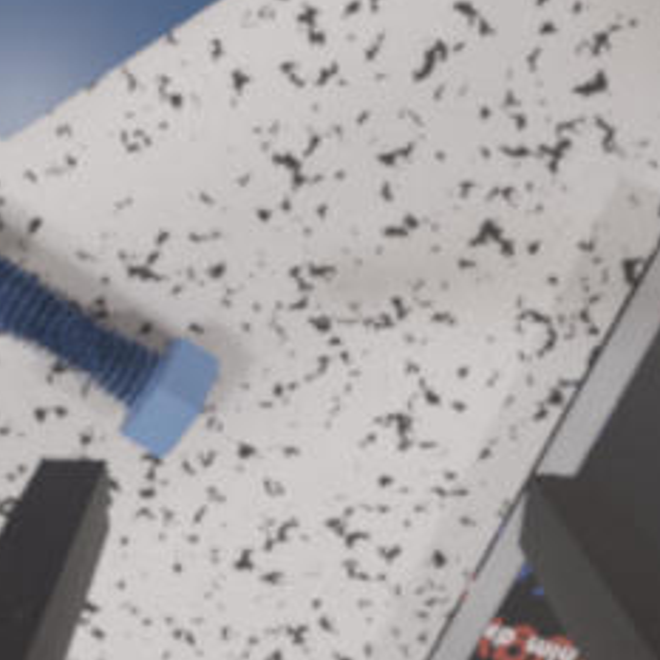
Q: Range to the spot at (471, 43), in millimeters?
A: Approximately 171 mm.
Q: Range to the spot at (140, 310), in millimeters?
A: Approximately 190 mm.
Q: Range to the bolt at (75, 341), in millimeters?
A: Approximately 169 mm.
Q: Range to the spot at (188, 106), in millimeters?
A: Approximately 168 mm.
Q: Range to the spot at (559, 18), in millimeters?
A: Approximately 172 mm.
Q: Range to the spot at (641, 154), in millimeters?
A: Approximately 190 mm.
